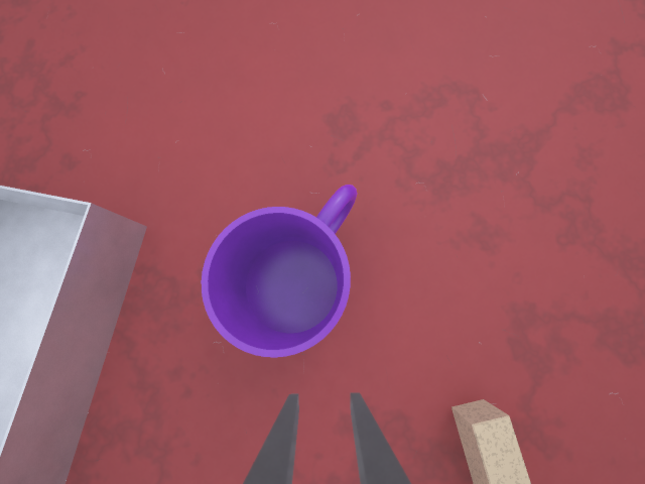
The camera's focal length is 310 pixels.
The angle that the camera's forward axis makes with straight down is 11°.
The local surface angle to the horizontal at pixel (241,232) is 89°.
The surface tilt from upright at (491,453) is 90°.
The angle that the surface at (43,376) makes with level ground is 90°.
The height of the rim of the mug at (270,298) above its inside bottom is 65 mm.
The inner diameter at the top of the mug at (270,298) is 72 mm.
